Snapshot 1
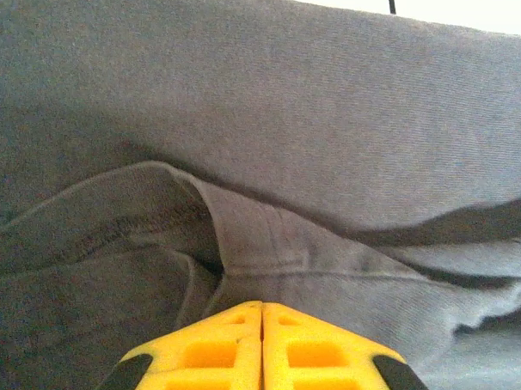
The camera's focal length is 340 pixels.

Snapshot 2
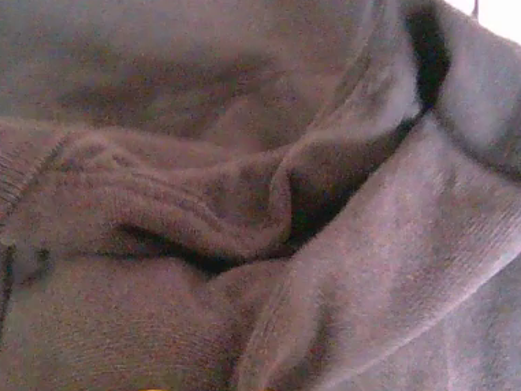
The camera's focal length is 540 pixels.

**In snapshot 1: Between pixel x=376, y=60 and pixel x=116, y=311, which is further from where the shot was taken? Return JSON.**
{"value": "pixel x=376, y=60"}

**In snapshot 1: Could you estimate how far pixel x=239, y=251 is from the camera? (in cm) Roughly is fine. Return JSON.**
{"value_cm": 10}

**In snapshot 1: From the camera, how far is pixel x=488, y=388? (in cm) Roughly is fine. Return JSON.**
{"value_cm": 13}

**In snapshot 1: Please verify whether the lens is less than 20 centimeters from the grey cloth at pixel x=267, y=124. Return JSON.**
{"value": true}

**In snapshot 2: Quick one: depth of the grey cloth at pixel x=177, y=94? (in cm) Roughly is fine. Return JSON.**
{"value_cm": 21}

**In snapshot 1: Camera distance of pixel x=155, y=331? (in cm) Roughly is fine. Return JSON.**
{"value_cm": 11}

